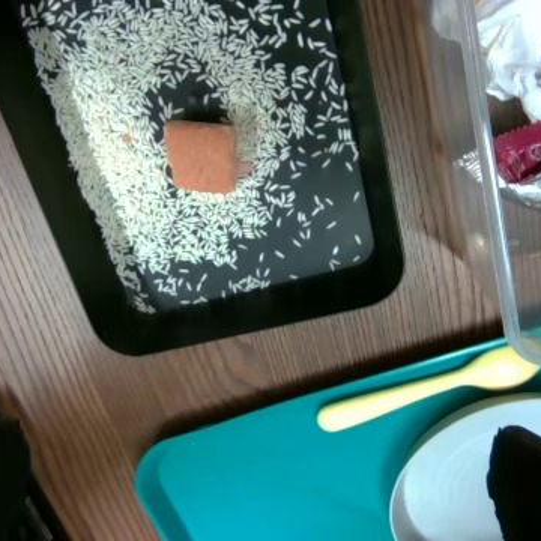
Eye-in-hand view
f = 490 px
1. pointing at the white napkin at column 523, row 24: required horizontal and vertical move
A rough figure will do. Answer in a sentence.
That's 12 cm right and 8 cm up.
2. How far apart are the jaw tips and the black tray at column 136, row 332? A rough figure will do. Tell me briefly.
23 cm.
3. if the hand moves 30 cm straight ahead, does it still fall short of the white napkin
no
